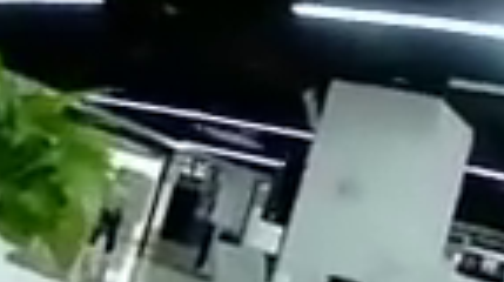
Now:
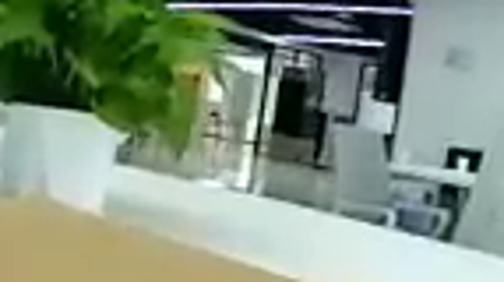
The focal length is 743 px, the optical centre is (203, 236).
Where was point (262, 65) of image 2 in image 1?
[159, 169]
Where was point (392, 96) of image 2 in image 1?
[281, 218]
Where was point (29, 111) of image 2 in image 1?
out of view
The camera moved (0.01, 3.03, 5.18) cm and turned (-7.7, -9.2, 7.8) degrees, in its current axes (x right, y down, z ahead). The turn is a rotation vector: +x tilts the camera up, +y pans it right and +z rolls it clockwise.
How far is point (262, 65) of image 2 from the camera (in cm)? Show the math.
In image 1: (159, 169)
Lens distortion: small
Without the rotation = (159, 169) rotated by (7.7, 9.2, -7.8) degrees = (263, 65)
Disparity in x = 263 − 262 = 1 px, too small to triangulate
Depth ≈ 519.5 cm
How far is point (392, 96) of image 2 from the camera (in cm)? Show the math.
In image 1: (281, 218)
Lens distortion: too large to triangulate
Depth ≈ 533.7 cm
